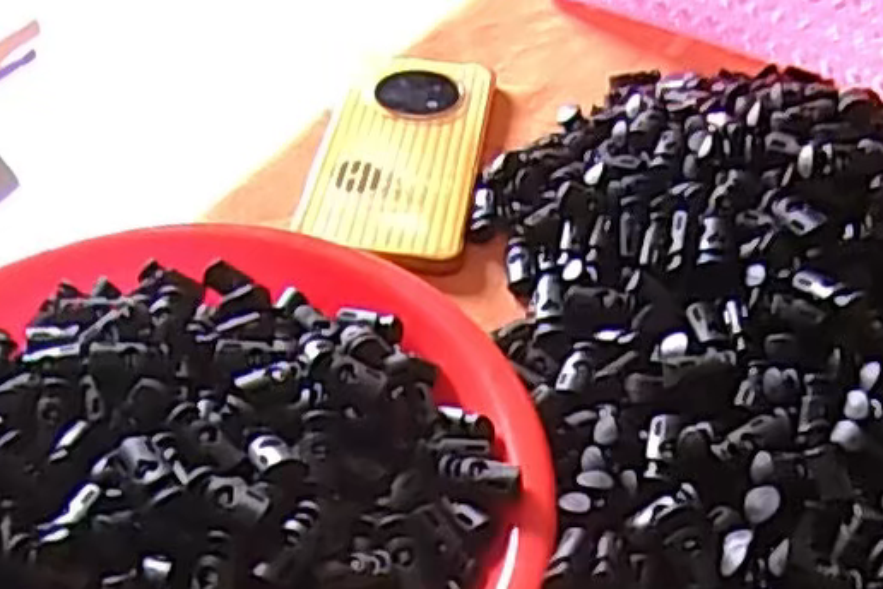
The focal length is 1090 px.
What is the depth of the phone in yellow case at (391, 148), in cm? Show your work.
Edges: (430, 59), (372, 252)
Actual size ~ 9.9 cm
Size in the image = sqrt((430 - 372)**2 + (252 - 59)**2) = 202 px
Depth = focal length * actual size / size in the image = 1090 * 9.9 / 202 = 53.4 cm
